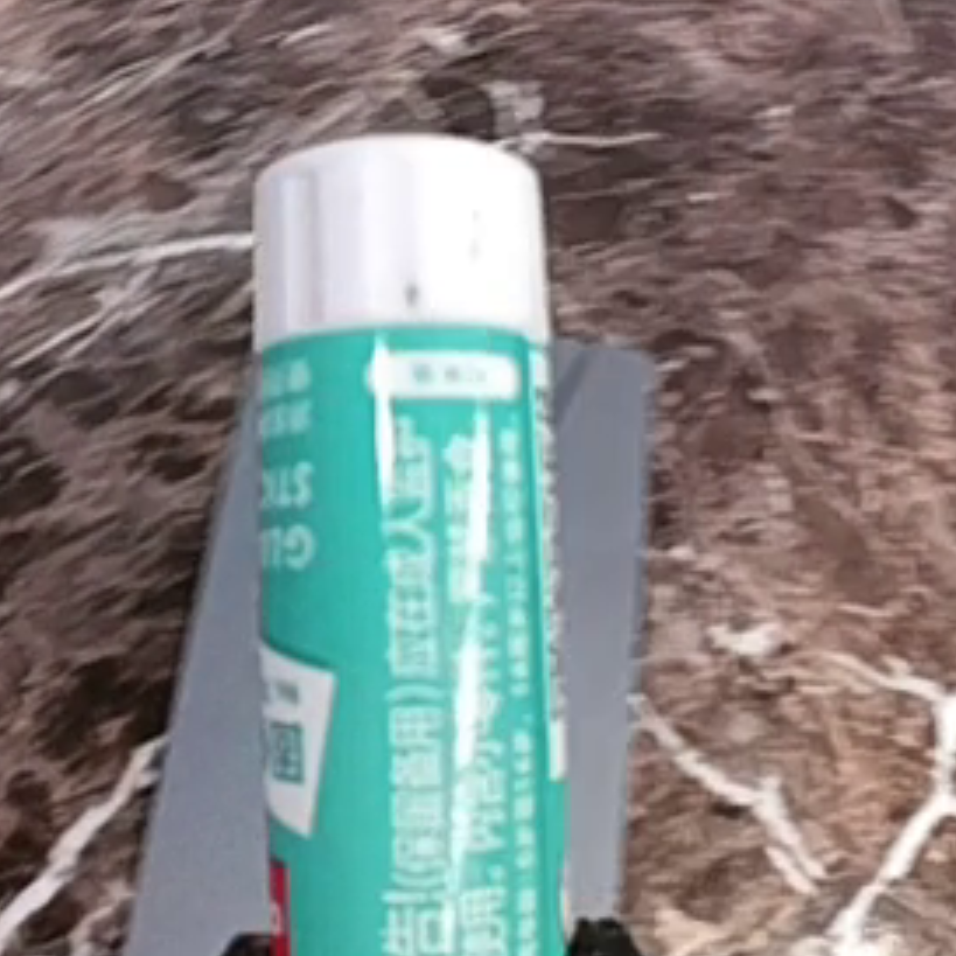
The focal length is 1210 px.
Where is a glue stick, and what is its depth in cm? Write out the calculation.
Pixel: (411, 688)
Endpoints: (265, 660), (556, 654)
Apparent size = sqrt((556 - 265)**2 + (660 - 654)**2) = 291 px
Actual size ~ 2.1 cm
Depth = focal length * actual size / apparent size = 1210 * 2.1 / 291 = 8.7 cm
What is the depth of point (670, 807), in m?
0.27
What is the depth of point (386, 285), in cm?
8.6
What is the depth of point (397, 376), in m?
0.08
